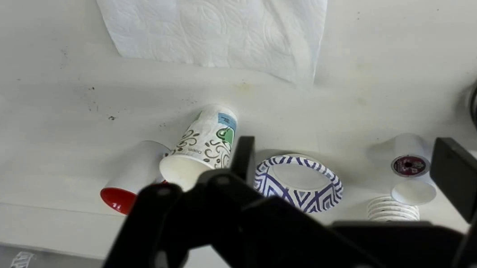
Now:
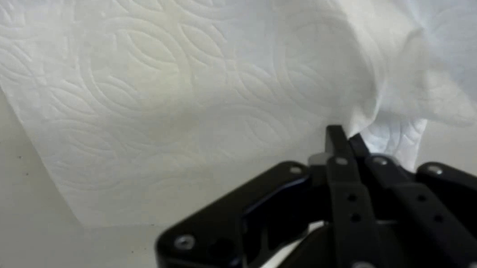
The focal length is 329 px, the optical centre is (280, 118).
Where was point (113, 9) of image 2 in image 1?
out of view
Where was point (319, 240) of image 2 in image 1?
on the gripper
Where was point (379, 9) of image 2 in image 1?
out of view
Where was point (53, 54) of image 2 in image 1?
out of view
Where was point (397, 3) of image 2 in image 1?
out of view
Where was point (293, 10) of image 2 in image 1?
out of view
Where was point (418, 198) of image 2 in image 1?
on the gripper
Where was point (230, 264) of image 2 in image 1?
on the gripper
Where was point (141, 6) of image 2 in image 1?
out of view
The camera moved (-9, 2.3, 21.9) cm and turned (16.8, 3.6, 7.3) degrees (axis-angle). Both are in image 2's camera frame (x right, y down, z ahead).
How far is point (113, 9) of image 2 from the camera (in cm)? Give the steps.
Same point in image 1: out of view, so can't triangulate
Depth ≈ 16.5 cm
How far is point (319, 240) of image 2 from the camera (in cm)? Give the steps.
Same point in image 1: it moves with the camera, so can't triangulate
Depth ≈ 8.7 cm
